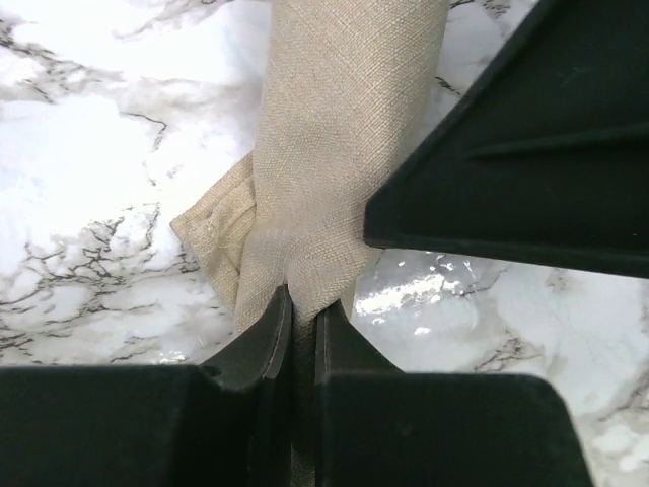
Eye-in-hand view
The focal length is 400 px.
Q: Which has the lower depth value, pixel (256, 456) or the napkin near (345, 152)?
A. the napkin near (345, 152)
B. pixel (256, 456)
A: B
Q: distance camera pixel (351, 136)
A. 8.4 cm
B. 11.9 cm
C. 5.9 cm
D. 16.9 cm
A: B
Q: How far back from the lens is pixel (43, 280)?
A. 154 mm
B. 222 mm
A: A
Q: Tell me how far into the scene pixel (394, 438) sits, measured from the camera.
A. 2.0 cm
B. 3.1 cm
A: B
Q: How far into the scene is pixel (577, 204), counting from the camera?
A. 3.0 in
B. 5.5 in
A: A
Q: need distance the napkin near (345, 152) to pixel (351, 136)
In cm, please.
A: 0.5 cm
